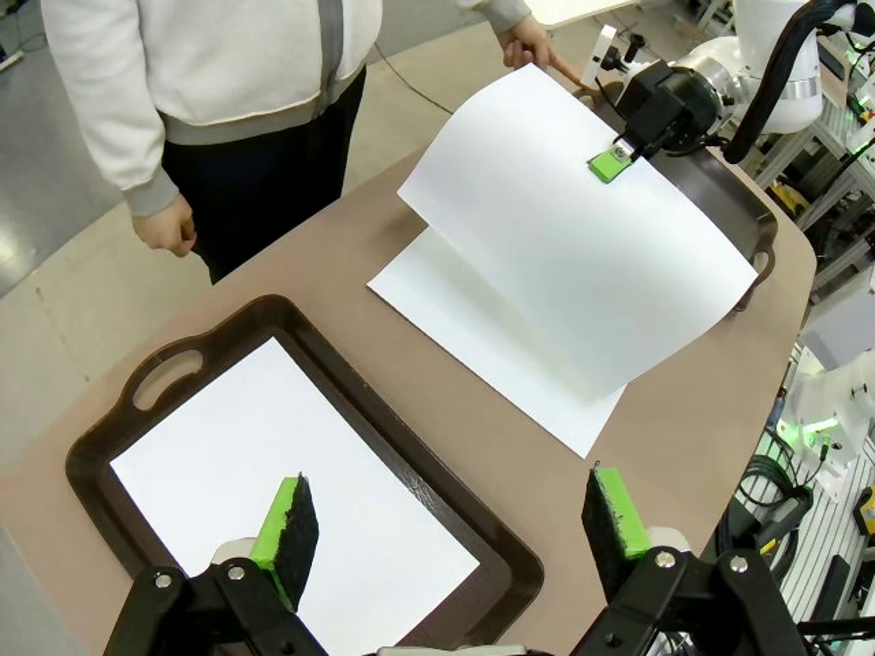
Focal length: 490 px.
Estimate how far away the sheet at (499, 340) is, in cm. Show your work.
Actual size ≈ 29.6 cm
Opposite edges: (398, 256), (602, 427)
Size in pixels = √((602 − 398)² + (427 − 256)²) = 266 px
Depth = focal length × actual size / size in pixels = 490 × 29.6 / 266 = 54.5 cm
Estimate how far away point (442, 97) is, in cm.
202.4
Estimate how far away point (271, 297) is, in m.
0.471
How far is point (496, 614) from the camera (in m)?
0.405
